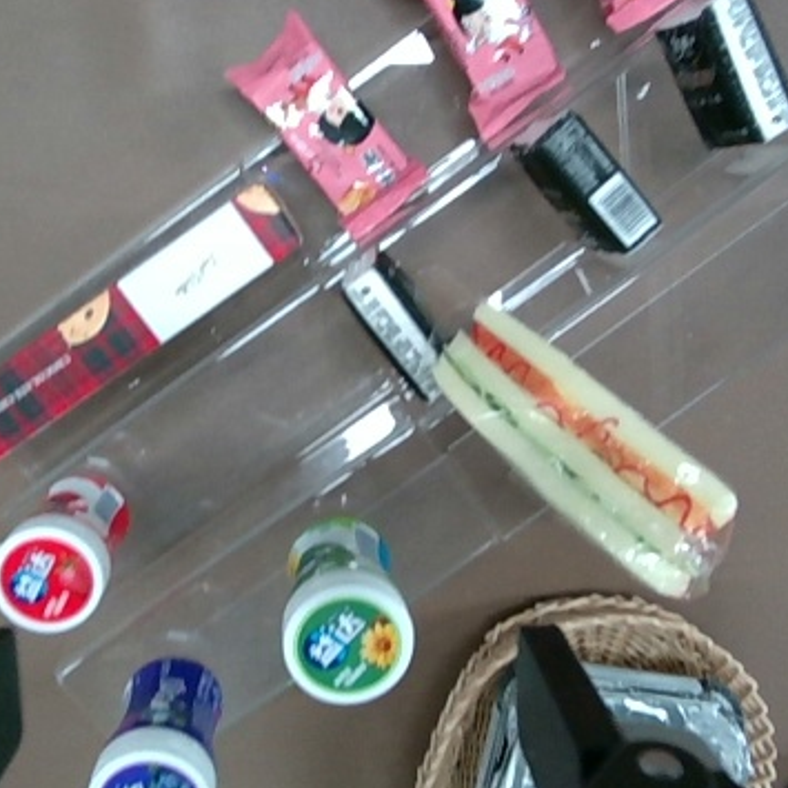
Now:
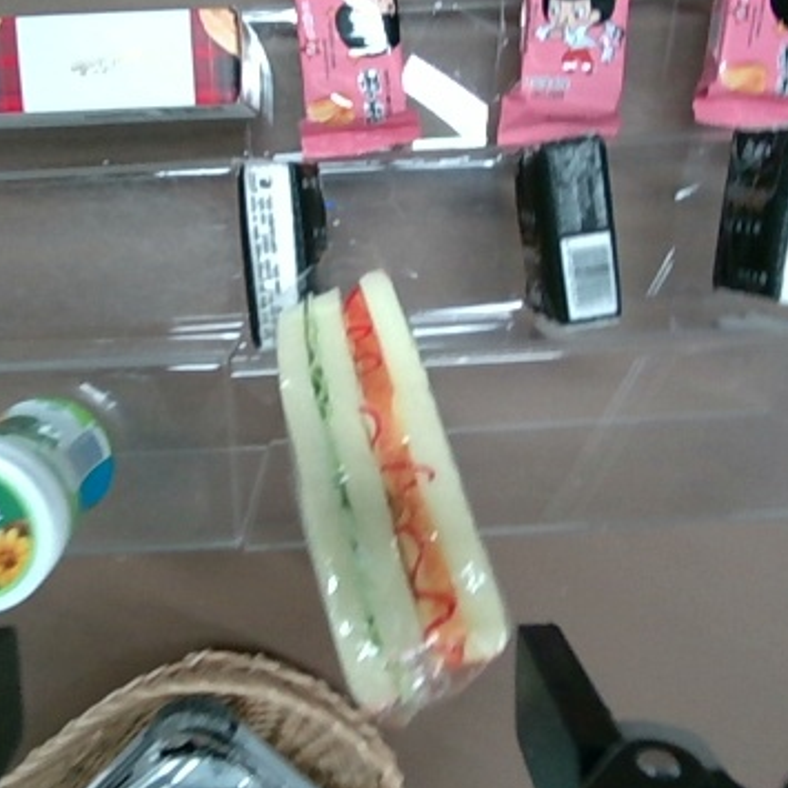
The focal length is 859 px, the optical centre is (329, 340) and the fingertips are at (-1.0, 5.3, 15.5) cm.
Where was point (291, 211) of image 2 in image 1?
[394, 297]
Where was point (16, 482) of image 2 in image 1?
[359, 594]
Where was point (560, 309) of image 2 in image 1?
[615, 243]
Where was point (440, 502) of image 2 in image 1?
[634, 436]
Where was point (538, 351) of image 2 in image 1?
[620, 284]
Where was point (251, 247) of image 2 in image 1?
[381, 338]
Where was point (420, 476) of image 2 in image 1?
[608, 426]
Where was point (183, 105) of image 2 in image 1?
[266, 268]
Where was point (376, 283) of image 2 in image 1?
[489, 313]
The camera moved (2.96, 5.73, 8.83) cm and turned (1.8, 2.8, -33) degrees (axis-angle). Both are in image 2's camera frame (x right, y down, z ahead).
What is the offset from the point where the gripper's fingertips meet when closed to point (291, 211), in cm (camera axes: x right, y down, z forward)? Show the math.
Match in image 1: (394, 297)
Lens distortion: small
Without the rotation = (394, 297) rotated by (-1.8, -2.8, 33) degrees = (359, 353)
Disparity in y = 353 - 211 = 142 px
Pixels from centre = 353 - 340 = 13 px
Depth = (focal length × move down - pixels from centre × move ahead) / disparity = (859 × 5.73 - 13 × 8.83) / 142 = (4922.07 - 114.79) / 142 = 4807.28 / 142 = 33.9 cm
Right of the camera = (x - centre x) × depth / focal length = (291 - 329) × 33.9 / 859 = -1.5 cm
Down from the camera = (y - centre y) × depth / focal length = (211 - 340) × 33.9 / 859 = -5.1 cm
Offset = (right, down, depth) - fingertips = (-1.5, -5.1, 33.9) - (-1.0, 5.3, 15.5) = (-0.5, -10.4, 18.4) cm
Between the fingers? no
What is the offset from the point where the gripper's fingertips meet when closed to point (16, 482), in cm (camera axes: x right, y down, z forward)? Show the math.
Match in image 1: (359, 594)
Lens distortion: small
Without the rotation = (359, 594) rotated by (-1.8, -2.8, 33) degrees = (167, 586)
Disparity in x = 167 - 16 = 151 px
Pixels from centre = 167 - 329 = -162 px
Depth = (focal length × move right - pixels from centre × move ahead) / disparity = (859 × 2.96 - (-162) × 8.83) / 151 = (2542.64 - (-1430.46)) / 151 = 3973.1 / 151 = 26.3 cm
Right of the camera = (x - centre x) × depth / focal length = (16 - 329) × 26.3 / 859 = -9.6 cm
Down from the camera = (y - centre y) × depth / focal length = (482 - 340) × 26.3 / 859 = 4.3 cm
Offset = (right, down, depth) - fingertips = (-9.6, 4.3, 26.3) - (-1.0, 5.3, 15.5) = (-8.6, -1.0, 10.8) cm
Between the fingers? no
